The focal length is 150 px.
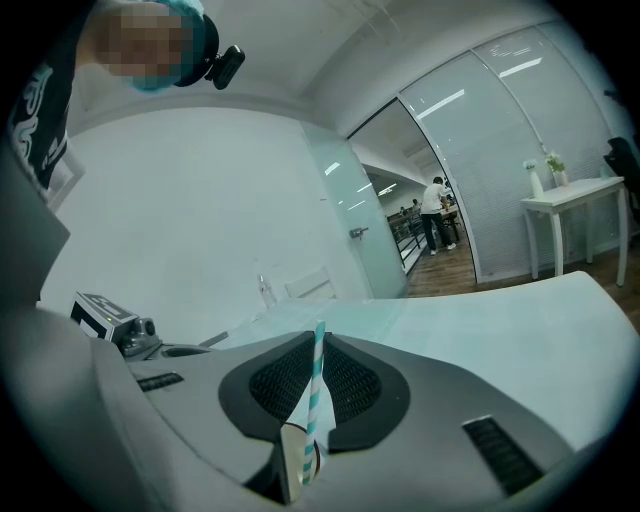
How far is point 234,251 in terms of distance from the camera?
809 millimetres

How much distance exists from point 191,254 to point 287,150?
1.15m

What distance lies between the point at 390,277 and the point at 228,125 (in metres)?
2.13

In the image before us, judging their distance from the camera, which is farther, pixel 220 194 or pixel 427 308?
pixel 220 194

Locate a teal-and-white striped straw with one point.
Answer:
[316,391]

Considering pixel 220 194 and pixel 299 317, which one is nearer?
pixel 299 317

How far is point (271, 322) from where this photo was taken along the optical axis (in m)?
0.62

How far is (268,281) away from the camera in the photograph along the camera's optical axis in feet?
2.80

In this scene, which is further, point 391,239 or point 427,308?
point 391,239

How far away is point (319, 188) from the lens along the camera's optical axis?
132.3cm

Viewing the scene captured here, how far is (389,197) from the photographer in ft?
10.57

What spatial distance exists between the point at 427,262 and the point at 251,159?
3.14 meters

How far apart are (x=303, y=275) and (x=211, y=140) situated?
1217mm

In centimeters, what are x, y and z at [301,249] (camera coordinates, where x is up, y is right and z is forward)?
(4.1, -13.5, 108.0)

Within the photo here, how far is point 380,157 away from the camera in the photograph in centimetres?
241.3

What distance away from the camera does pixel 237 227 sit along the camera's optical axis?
0.84 m

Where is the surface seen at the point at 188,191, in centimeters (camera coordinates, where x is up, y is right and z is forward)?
(37.9, -78.2, 69.0)

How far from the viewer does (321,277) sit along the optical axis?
1117 millimetres
